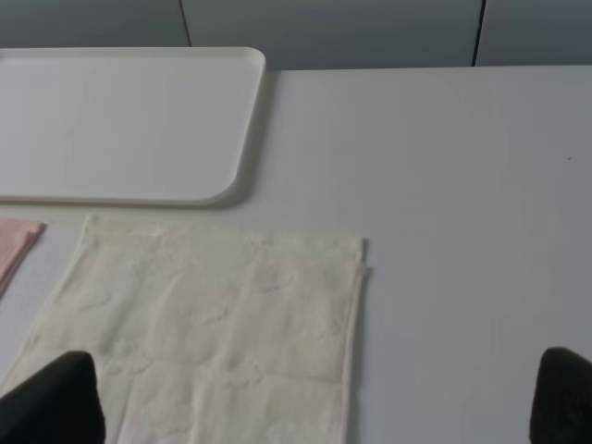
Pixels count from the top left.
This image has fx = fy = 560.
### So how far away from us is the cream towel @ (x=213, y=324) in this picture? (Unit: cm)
42.2 cm

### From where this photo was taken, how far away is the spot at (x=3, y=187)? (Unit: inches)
20.7 in

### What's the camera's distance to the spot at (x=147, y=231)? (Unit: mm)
484 mm

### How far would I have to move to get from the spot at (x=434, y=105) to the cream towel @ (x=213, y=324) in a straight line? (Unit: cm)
31.5 cm

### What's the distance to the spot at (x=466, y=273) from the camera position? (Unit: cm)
44.2 cm

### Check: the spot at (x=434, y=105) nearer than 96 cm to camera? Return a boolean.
true

